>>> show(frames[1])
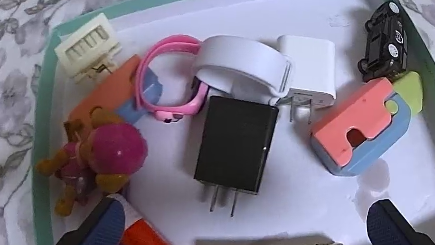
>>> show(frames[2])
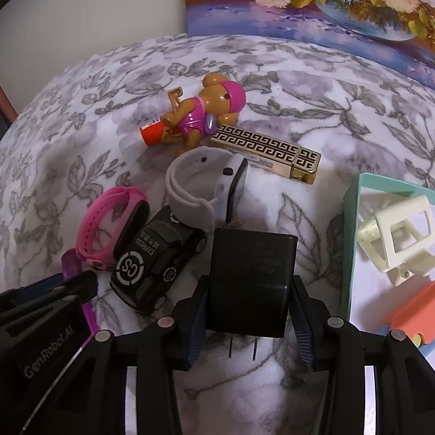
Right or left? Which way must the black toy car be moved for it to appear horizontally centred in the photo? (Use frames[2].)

Right.

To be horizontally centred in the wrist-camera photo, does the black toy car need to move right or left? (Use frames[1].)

Left.

